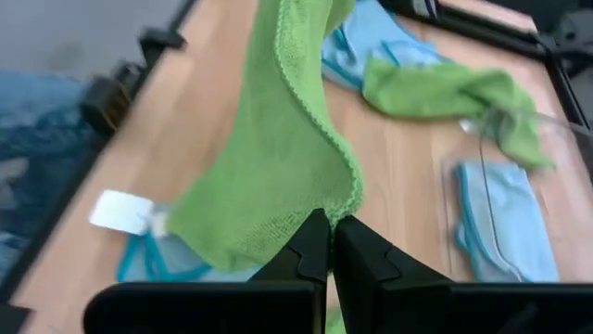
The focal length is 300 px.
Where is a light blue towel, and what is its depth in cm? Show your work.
Location: (503, 239)
Opposite edges: (460, 221), (543, 221)
Span in pixels = 543 − 460 = 83 px
True span ≈ 11.0 cm
Depth = focal length × true span ÷ span in pixels = 300 × 11.0 ÷ 83 = 39.8 cm
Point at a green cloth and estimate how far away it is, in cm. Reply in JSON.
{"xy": [441, 91], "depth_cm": 45.8}
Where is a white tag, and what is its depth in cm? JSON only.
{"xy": [122, 211], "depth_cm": 30.5}
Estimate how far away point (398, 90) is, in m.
0.46
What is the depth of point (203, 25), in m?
0.48
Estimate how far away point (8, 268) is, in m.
0.27
